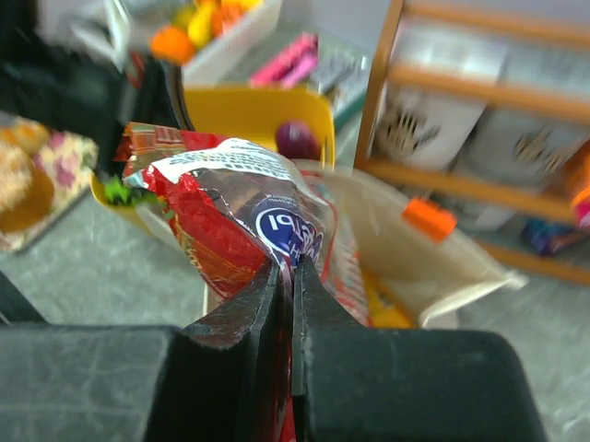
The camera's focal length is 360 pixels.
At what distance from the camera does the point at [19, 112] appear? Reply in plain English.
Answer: Somewhere near 25.4 cm.
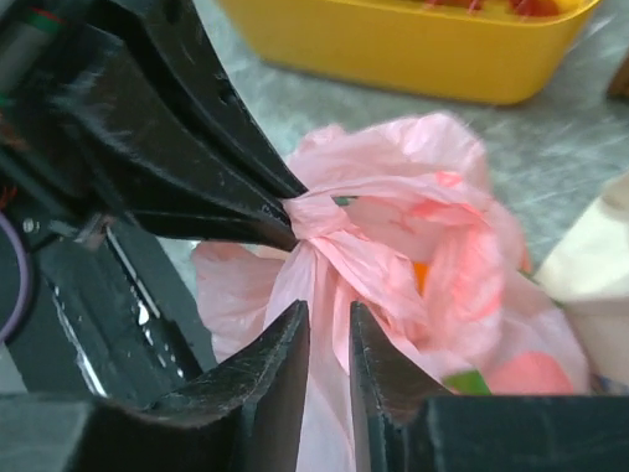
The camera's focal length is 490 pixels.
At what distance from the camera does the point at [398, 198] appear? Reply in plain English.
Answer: Somewhere near 20.0 cm.
